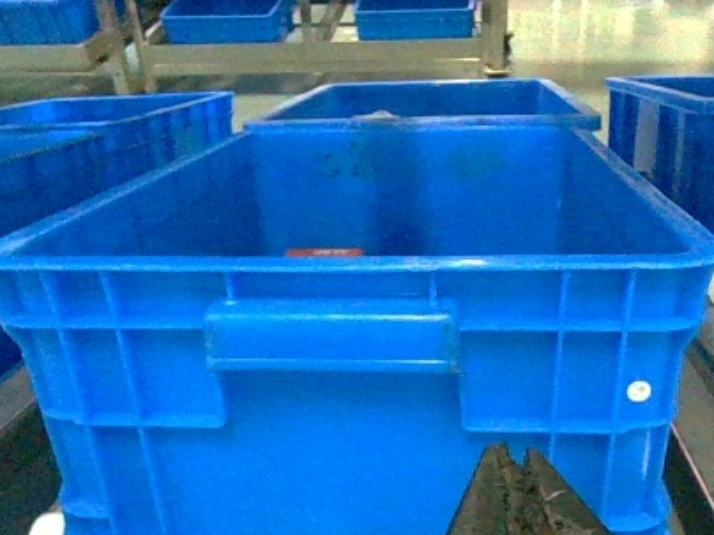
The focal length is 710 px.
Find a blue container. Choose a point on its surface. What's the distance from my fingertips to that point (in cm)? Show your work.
Where the fingertips would meet: at (475, 514), depth ≈ 10.1 cm
Blue container: at (228, 380), depth ≈ 30.9 cm
Ahead = object depth - fingertip depth = 30.9 - 10.1 = 20.8 cm
Right of the fingertips ≈ -8.9 cm
Down from the fingertips ≈ -1.2 cm
Total distance = sqrt(ahead^2 + right^2 + down^2) = sqrt(20.8^2 + (-8.9)^2 + (-1.2)^2) = 22.7 cm
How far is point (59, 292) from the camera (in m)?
0.298
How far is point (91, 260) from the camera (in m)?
0.292
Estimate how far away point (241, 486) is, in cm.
34.0
